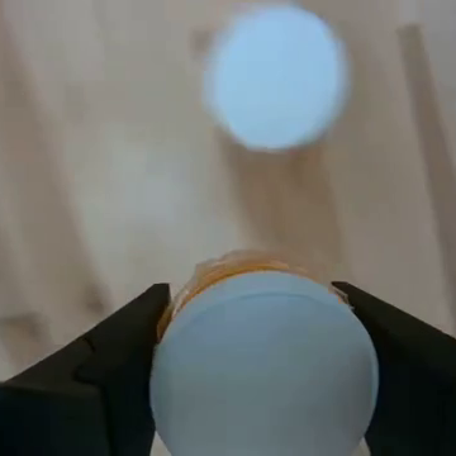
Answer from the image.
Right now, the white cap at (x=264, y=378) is 38 mm from the gripper tips.
